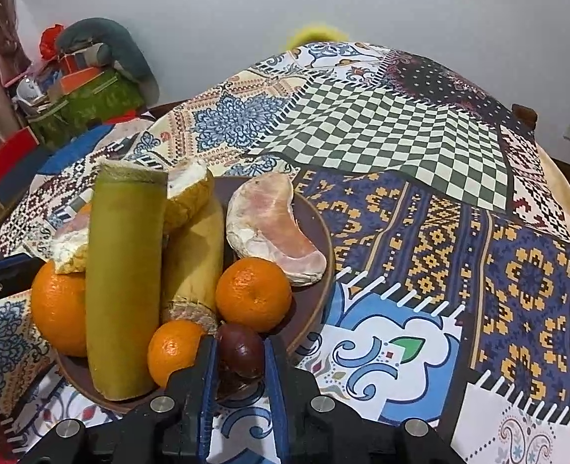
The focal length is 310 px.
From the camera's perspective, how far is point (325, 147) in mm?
305

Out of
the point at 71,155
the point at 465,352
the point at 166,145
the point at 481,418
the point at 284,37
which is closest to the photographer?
the point at 481,418

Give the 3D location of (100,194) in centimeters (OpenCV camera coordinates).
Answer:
(-7.8, -1.8, 11.5)

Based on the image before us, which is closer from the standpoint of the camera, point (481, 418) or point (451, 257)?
point (481, 418)

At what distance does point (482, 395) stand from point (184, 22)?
161.9 centimetres

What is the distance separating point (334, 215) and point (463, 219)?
95mm

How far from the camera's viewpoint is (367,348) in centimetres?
13.8

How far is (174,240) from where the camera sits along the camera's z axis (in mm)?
164

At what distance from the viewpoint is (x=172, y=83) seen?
4.780 ft

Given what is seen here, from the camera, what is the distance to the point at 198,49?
1281 millimetres

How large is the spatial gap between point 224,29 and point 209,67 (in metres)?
0.226

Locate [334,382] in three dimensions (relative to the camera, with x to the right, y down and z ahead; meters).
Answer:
(0.024, 0.067, 0.127)

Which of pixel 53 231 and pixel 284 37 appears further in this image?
pixel 284 37

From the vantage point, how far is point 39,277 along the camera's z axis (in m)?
0.129

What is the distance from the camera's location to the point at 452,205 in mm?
213

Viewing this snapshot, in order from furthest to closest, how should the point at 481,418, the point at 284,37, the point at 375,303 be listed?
1. the point at 284,37
2. the point at 375,303
3. the point at 481,418

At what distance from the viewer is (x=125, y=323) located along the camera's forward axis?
0.116 metres

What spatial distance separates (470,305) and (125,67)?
1.718 m

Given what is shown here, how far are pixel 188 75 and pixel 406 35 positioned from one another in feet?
3.488

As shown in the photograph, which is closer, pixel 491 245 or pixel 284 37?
pixel 491 245

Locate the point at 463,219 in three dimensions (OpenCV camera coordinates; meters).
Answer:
(0.124, -0.012, 0.188)

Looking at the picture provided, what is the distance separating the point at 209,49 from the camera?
1.277m

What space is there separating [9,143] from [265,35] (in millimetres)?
1124
